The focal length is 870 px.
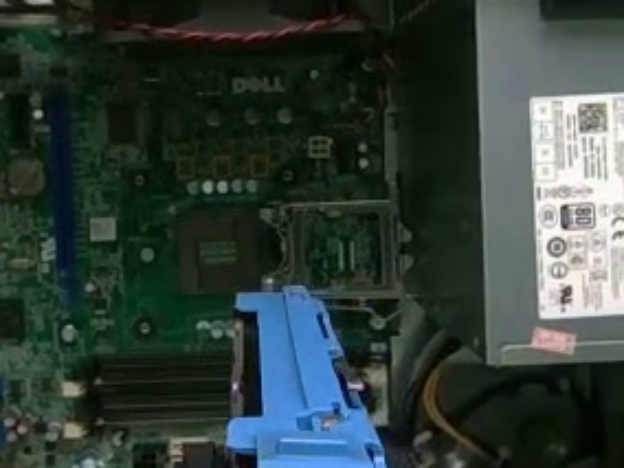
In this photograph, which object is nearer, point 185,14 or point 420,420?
point 185,14

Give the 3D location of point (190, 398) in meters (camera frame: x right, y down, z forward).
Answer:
(-0.062, 0.083, 0.448)

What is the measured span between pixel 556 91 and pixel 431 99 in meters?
0.075

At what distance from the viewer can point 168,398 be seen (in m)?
0.447

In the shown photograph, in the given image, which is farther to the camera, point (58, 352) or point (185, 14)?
point (58, 352)

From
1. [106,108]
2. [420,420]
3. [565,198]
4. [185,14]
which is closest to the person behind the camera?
[185,14]

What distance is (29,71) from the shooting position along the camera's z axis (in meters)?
0.425

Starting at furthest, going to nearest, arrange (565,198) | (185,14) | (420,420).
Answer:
1. (420,420)
2. (565,198)
3. (185,14)

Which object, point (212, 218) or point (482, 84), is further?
point (212, 218)

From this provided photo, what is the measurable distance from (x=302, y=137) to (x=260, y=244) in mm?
59

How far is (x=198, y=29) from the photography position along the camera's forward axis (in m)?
0.290

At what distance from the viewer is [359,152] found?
444 mm

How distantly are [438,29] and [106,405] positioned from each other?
0.248 meters

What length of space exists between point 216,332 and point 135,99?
12.5 centimetres

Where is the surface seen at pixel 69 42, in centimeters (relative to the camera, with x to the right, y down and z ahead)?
(-12.3, -9.6, 42.5)

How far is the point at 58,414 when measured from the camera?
17.54 inches

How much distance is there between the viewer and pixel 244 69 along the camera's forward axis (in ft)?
1.426

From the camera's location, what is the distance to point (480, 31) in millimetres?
302

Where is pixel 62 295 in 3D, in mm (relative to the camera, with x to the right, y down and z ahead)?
(-127, 31, 439)

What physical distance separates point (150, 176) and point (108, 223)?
0.032 meters

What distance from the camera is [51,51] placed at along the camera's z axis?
42.5cm

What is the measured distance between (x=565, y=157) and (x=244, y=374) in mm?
160

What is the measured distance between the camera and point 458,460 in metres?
0.472
